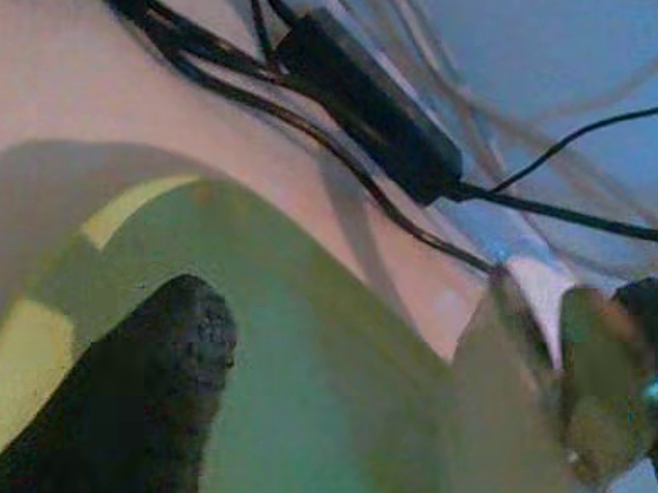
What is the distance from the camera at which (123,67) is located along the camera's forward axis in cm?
24.9

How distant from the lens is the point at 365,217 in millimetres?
330

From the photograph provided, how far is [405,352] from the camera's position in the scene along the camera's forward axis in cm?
24.2

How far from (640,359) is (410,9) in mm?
366

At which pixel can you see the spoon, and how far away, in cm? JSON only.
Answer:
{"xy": [588, 386], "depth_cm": 9.7}

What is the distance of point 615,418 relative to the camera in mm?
92

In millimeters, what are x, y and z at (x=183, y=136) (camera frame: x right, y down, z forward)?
(-53, -40, 250)

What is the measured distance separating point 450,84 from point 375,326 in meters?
0.231

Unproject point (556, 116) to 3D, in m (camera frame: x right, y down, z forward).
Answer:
(0.138, -0.079, 0.407)

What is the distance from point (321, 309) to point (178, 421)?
14.2 cm

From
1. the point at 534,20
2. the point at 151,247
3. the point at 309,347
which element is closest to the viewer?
the point at 151,247

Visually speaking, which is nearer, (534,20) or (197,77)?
(197,77)

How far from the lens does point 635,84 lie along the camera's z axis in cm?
38.6

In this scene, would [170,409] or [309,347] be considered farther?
[309,347]

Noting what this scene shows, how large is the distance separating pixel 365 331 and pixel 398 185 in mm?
187

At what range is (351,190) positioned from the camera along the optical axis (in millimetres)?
339

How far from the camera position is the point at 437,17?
0.413 metres

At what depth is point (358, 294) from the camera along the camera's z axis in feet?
0.783
